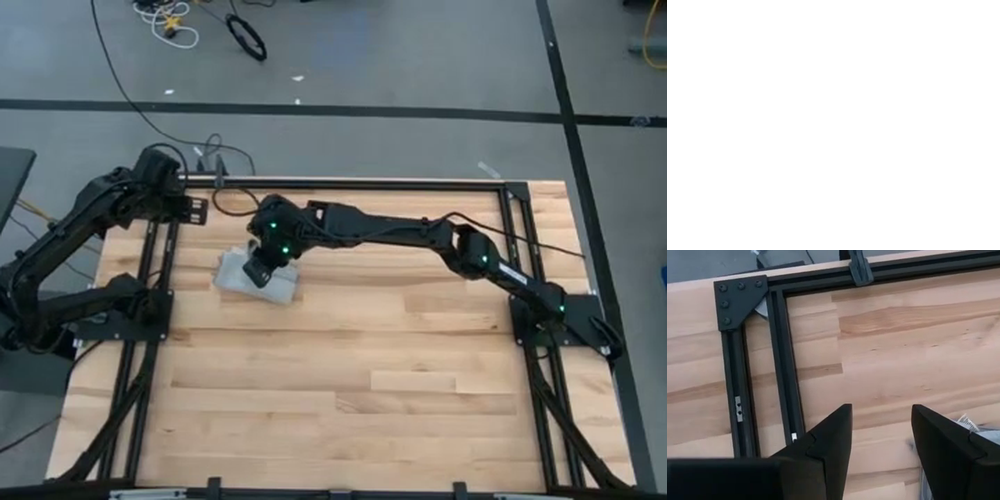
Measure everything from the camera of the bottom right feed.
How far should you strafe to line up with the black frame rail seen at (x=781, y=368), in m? 0.102 metres to the left
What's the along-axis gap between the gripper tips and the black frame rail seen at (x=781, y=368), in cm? roughly 14.3 centimetres
